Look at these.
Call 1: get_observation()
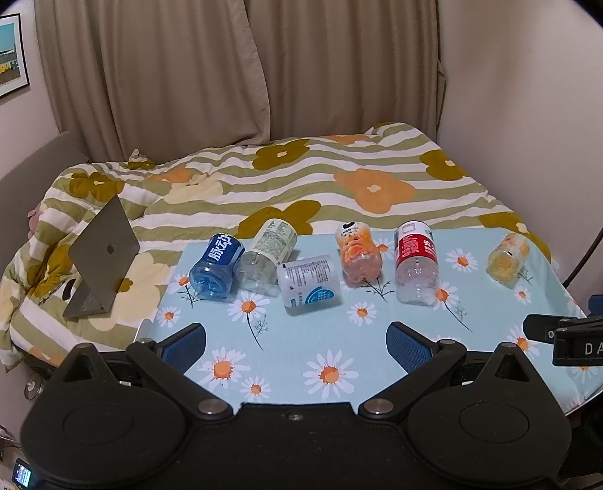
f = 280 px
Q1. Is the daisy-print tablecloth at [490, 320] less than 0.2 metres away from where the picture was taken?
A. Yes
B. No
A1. B

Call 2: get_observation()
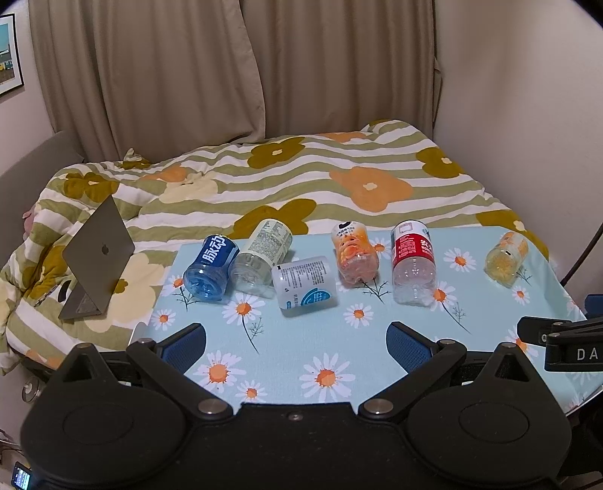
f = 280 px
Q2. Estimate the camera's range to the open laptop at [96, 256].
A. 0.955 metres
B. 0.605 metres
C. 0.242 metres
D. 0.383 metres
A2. B

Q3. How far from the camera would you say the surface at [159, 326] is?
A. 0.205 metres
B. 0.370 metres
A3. B

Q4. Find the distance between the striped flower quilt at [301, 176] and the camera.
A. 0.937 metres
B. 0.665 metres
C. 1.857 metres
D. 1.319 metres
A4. A

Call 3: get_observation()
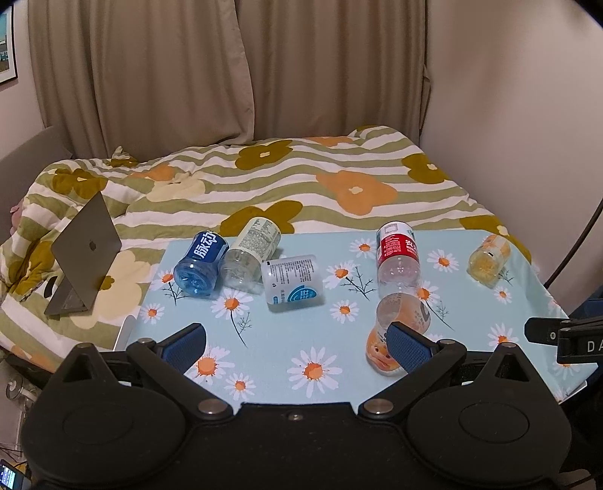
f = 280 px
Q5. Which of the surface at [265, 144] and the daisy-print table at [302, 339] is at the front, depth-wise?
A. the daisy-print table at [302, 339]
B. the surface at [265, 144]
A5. A

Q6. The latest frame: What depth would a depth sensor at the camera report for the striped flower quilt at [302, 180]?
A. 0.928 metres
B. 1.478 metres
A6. A

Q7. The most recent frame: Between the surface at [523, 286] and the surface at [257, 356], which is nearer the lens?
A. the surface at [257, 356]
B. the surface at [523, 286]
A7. A

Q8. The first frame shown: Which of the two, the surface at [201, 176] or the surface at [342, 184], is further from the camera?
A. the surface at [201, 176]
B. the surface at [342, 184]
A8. A

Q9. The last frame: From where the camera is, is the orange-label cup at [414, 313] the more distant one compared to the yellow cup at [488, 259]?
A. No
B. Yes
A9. A

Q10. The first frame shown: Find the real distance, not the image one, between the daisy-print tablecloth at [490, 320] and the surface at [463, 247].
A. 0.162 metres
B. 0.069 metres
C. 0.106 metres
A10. A

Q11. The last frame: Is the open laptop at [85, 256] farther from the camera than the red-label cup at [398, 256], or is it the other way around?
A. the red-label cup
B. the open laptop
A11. B

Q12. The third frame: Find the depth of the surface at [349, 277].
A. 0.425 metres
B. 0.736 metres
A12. A

